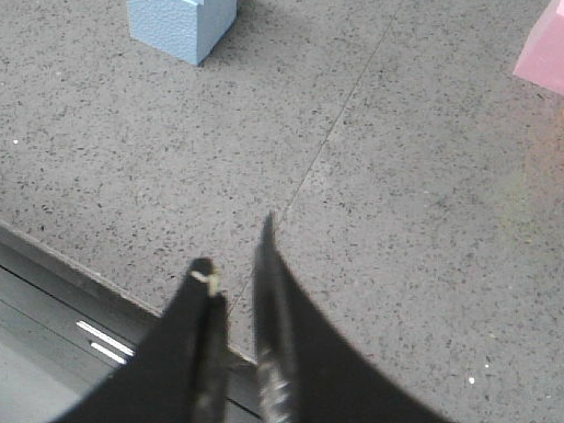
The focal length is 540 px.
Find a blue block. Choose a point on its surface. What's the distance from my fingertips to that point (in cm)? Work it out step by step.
Where the fingertips would meet: at (241, 295), depth ≈ 11.7 cm
Blue block: at (183, 27), depth ≈ 37.8 cm
Ahead = object depth − fingertip depth = 37.8 − 11.7 = 26.1 cm
Right of the fingertips ≈ -3.4 cm
Down from the fingertips ≈ -11.5 cm
Total distance = √(ahead² + right² + down²) = √(26.1² + (-3.4)² + (-11.5)²) = 28.7 cm
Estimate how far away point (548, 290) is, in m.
0.317
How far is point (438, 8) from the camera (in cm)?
45.5
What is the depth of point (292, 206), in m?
0.340
